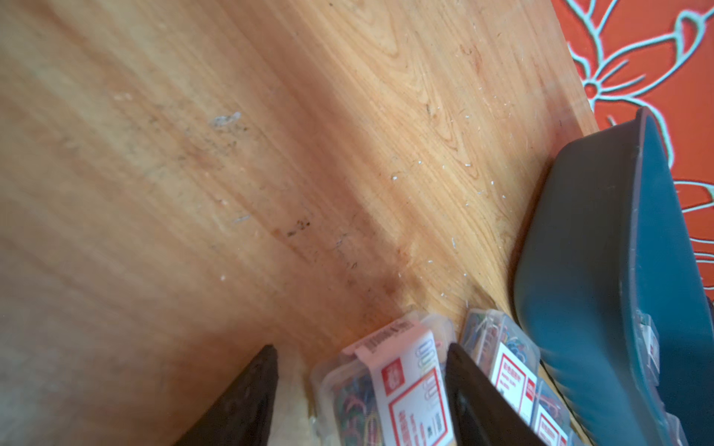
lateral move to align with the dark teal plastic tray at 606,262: Right 13.9 centimetres
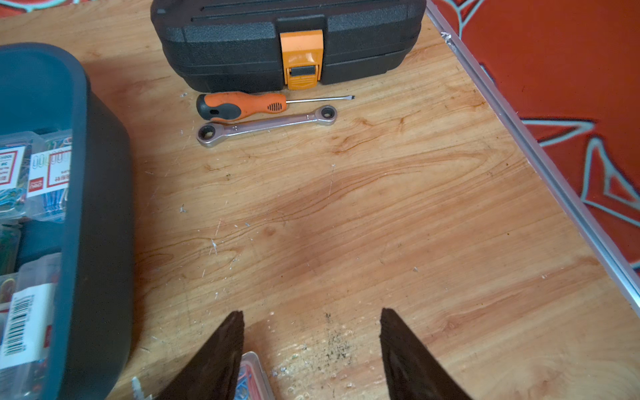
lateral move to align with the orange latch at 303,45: Left 1.1 centimetres
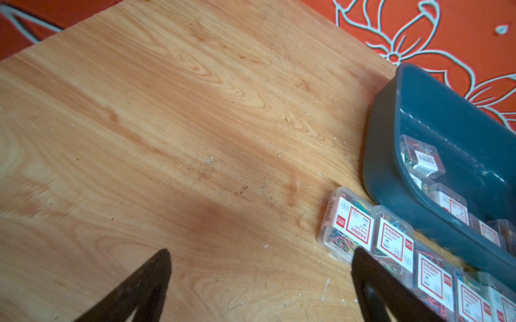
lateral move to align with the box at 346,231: Right 9.1 centimetres
